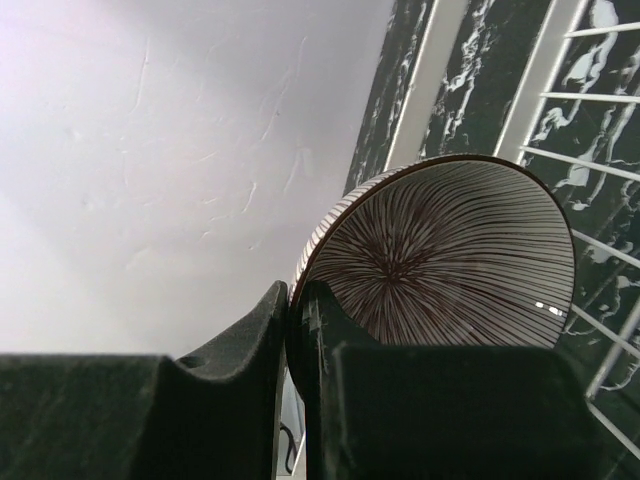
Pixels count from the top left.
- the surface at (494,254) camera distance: 17.0 centimetres.
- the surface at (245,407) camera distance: 6.0 centimetres.
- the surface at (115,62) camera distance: 54.1 centimetres.
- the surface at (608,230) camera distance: 19.2 centimetres.
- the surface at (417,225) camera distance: 16.7 centimetres.
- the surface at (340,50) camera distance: 57.9 centimetres.
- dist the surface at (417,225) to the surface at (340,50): 49.8 centimetres.
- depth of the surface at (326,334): 9.0 centimetres.
